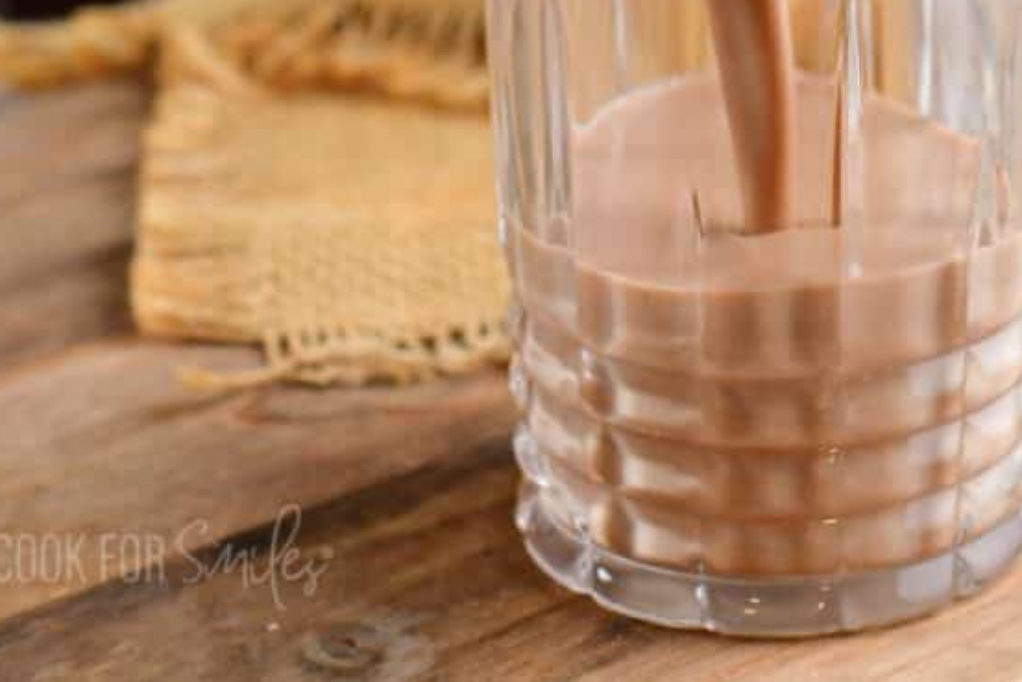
By my estimate, the glass base located at [767, 592] is 0.58 meters from the camera.
Measured from the camera, the ribbed glass tumbler located at [878, 255] is 0.56 meters away.
In the depth comparison of the surface at [472, 316] and the surface at [671, 159], the closer one is the surface at [671, 159].
The distance of the glass base located at [767, 592] from the ribbed glass tumbler located at [878, 255] is about 0.05 meters.
Seen from the camera, the surface at [265, 163] lies at a depth of 0.75 meters.
The image puts the surface at [965, 472] at a depth of 0.58 meters.
